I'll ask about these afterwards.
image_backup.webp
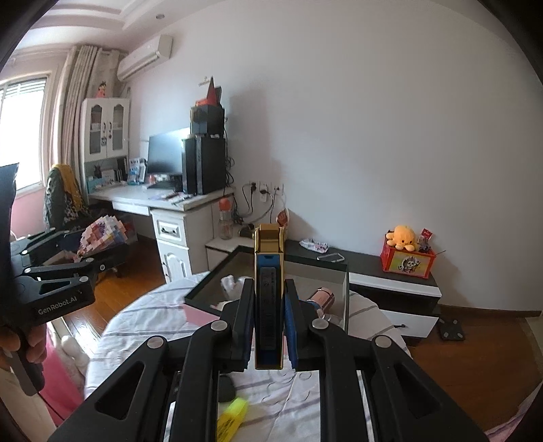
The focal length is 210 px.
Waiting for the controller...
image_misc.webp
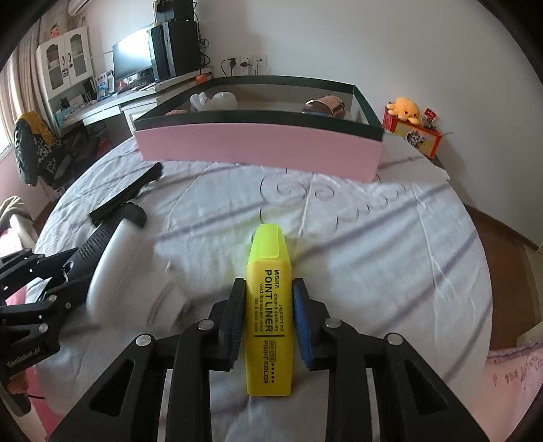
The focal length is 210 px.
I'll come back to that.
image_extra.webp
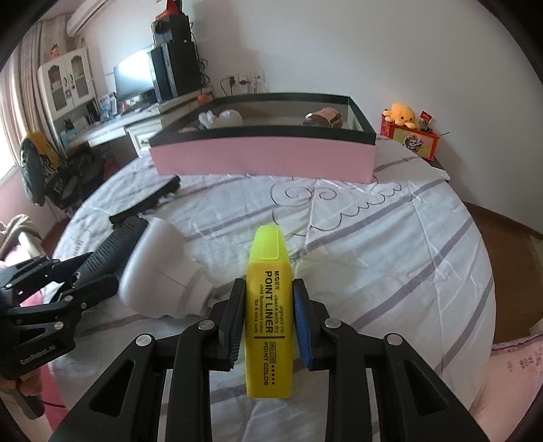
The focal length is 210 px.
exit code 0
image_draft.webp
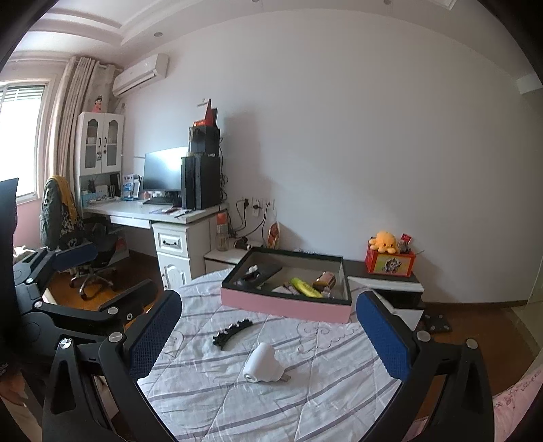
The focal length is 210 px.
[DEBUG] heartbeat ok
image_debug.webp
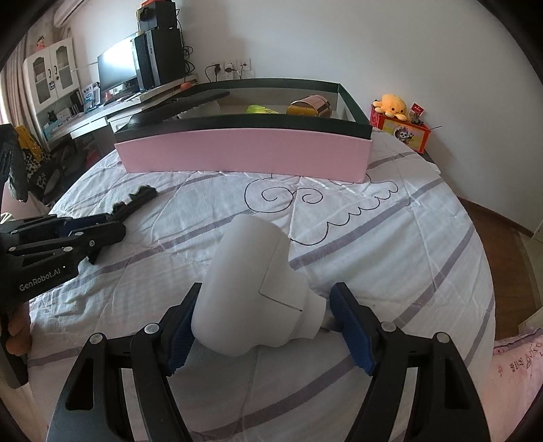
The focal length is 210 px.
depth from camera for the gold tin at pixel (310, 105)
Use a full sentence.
In this image, the depth of the gold tin at pixel (310, 105) is roughly 22.0cm.
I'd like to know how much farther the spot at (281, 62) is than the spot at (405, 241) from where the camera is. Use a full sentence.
Relative to the spot at (405, 241), the spot at (281, 62) is further back by 76.4cm.
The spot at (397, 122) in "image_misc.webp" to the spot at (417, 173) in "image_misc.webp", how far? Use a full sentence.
The distance separating the spot at (397, 122) in "image_misc.webp" and the spot at (417, 173) in "image_misc.webp" is roughly 91.6cm.
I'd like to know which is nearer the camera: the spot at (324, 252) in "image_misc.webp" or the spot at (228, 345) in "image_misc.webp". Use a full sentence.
Of the spot at (324, 252) in "image_misc.webp" and the spot at (228, 345) in "image_misc.webp", the one in front from the camera's view is the spot at (228, 345) in "image_misc.webp".
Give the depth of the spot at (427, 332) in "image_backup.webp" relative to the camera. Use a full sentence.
Looking through the camera, the spot at (427, 332) in "image_backup.webp" is about 90.4cm away.
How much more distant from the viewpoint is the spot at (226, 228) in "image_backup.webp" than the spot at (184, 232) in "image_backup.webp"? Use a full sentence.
How much farther the spot at (226, 228) in "image_backup.webp" is than the spot at (184, 232) in "image_backup.webp" from the camera: 22.3cm.
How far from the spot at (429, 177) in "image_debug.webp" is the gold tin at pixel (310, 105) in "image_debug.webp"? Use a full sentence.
A string stretched from the gold tin at pixel (310, 105) in "image_debug.webp" to the spot at (429, 177) in "image_debug.webp" would measure 16.9cm.
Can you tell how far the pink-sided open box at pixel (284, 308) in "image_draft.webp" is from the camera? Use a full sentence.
Seen from the camera, the pink-sided open box at pixel (284, 308) in "image_draft.webp" lies at a depth of 41.3cm.
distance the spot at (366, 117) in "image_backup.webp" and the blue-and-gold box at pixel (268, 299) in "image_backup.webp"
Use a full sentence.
The spot at (366, 117) in "image_backup.webp" and the blue-and-gold box at pixel (268, 299) in "image_backup.webp" sit about 133.5cm from each other.
